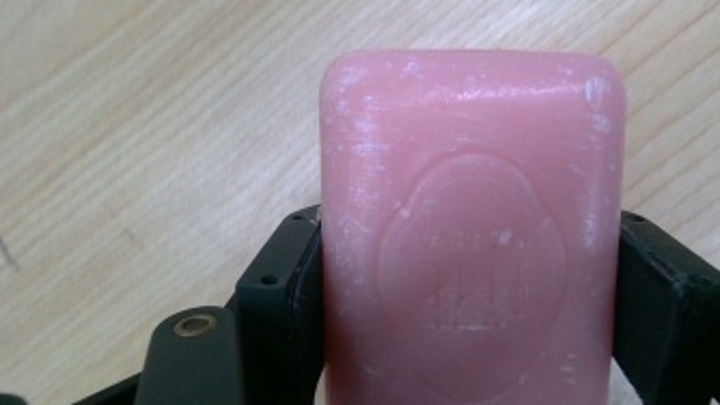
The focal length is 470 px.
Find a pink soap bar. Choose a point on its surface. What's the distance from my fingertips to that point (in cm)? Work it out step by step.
Where the fingertips would meet: pixel (455, 241), depth ~ 11.2 cm
Pink soap bar: pixel (473, 136), depth ~ 7.1 cm
Ahead = object depth - fingertip depth = 7.1 - 11.2 = -4.1 cm
Right of the fingertips ~ -0.1 cm
Down from the fingertips ~ -1.7 cm
Straight-line distance = sqrt(ahead**2 + right**2 + down**2) = sqrt((-4.1)**2 + (-0.1)**2 + (-1.7)**2) = 4.4 cm
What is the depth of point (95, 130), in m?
0.131
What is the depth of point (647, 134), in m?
0.120
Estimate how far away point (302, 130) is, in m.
0.126
